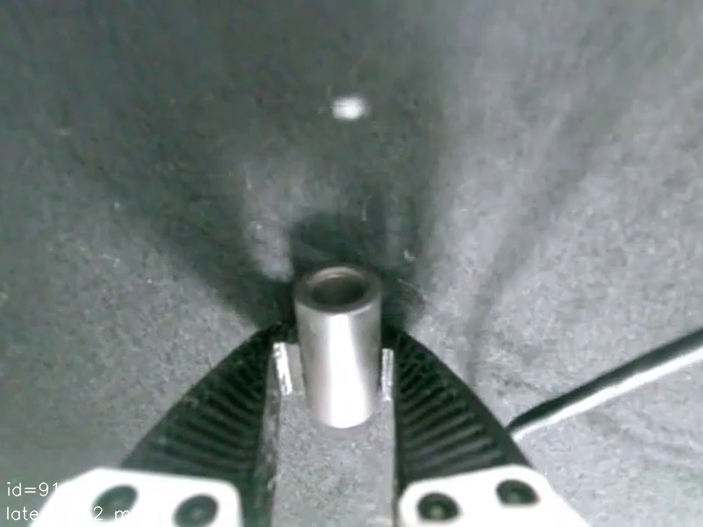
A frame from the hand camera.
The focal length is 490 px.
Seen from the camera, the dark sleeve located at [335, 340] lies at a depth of 11 cm.
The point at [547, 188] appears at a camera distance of 11 cm.
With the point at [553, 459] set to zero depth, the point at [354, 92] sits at -6 cm.
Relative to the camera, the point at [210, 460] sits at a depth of 8 cm.
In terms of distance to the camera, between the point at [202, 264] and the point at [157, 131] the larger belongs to the point at [202, 264].
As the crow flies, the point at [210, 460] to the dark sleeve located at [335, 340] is 4 cm.
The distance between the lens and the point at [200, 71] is 10 cm.
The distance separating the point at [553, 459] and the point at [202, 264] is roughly 13 cm.
